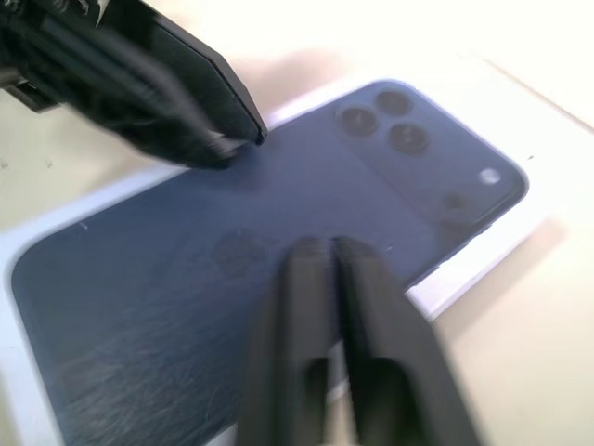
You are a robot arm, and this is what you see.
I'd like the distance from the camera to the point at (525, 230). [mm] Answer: It's 135 mm away.
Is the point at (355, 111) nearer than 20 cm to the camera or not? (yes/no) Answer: Yes.
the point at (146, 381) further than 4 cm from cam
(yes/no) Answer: Yes.
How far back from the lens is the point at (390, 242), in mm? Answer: Looks like 108 mm.
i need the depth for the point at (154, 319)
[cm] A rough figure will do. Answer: About 9 cm from the camera.
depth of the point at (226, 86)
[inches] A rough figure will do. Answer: It's 5 in away.
